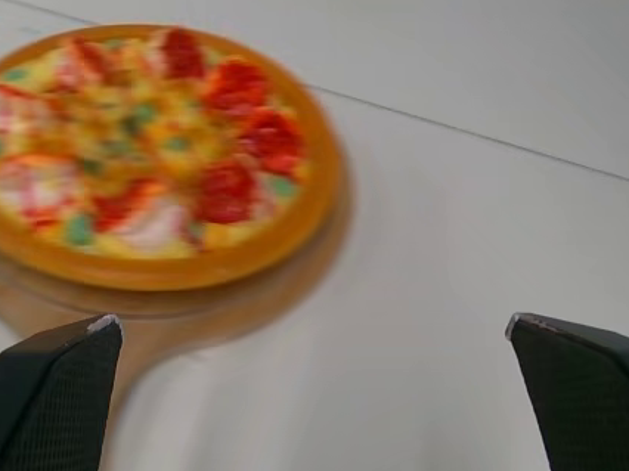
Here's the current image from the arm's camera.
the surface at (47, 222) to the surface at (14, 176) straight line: 3 cm
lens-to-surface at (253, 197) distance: 24 cm
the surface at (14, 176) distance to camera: 22 cm
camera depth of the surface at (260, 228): 23 cm
